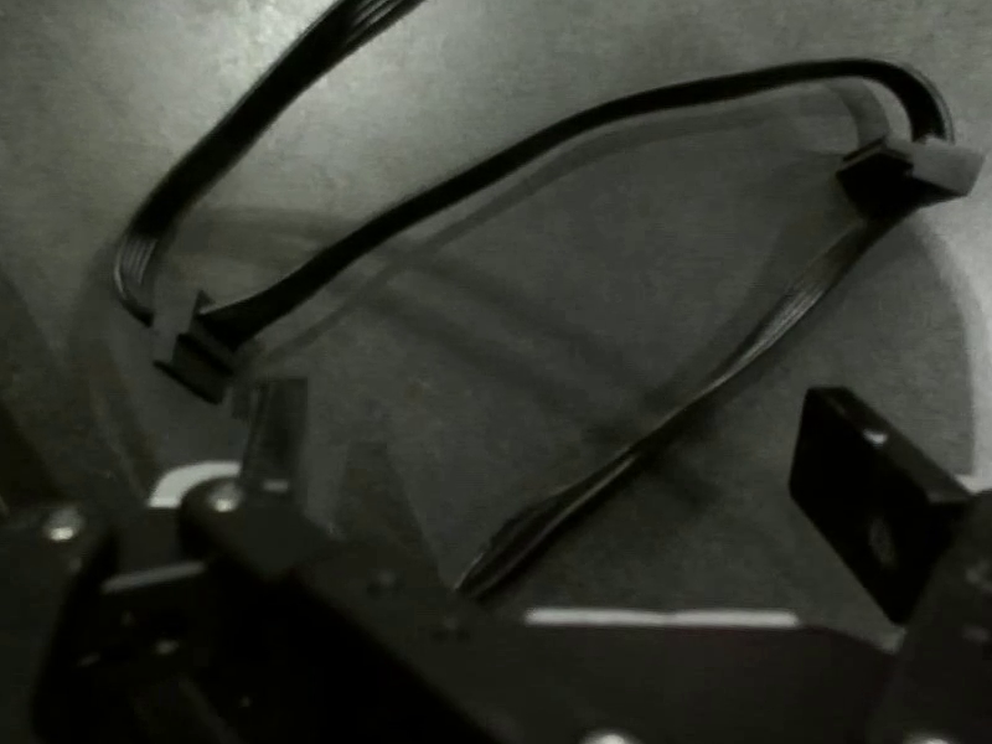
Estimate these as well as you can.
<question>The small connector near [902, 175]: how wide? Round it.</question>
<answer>1 inch</answer>
